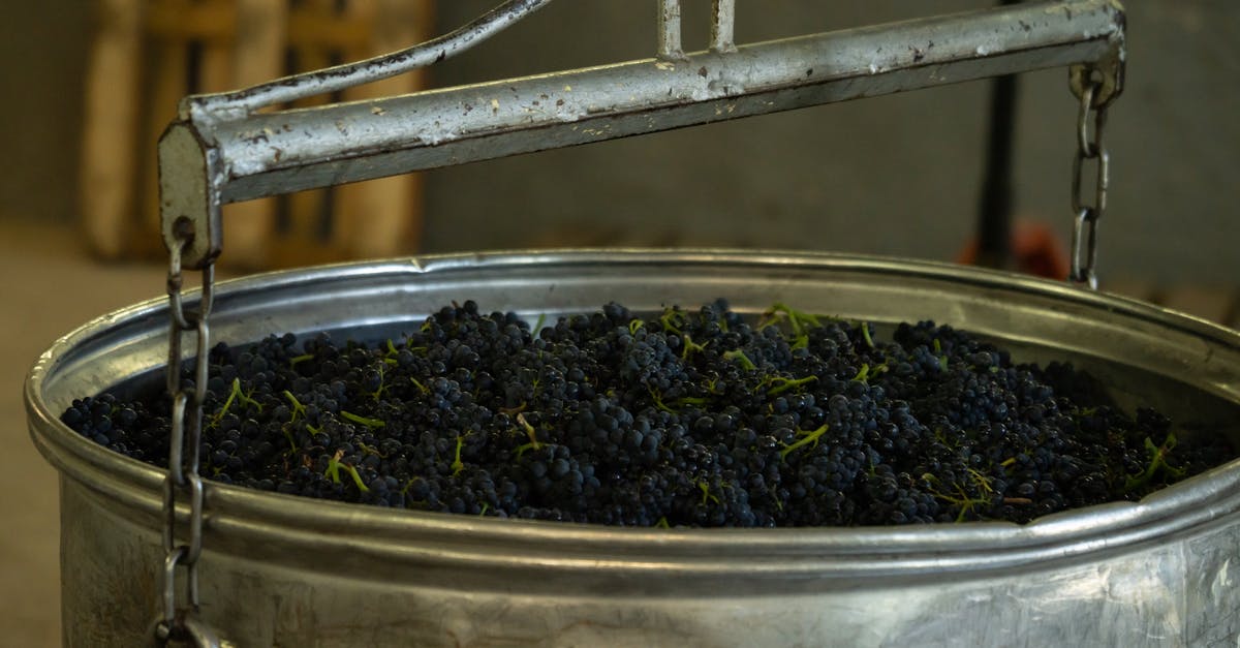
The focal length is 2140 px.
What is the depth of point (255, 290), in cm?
220.7
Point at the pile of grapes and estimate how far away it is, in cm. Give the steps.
Position in the image: (659, 422)
Edge pixels: (69, 413), (1223, 449)
Apparent size = √((1223 − 69)² + (449 − 413)²) = 1155 px
Actual size ≈ 103.1 cm
Depth = focal length × actual size ÷ apparent size = 2140 × 103.1 ÷ 1155 = 191.0 cm
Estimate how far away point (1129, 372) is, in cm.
218.6
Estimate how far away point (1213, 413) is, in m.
2.082
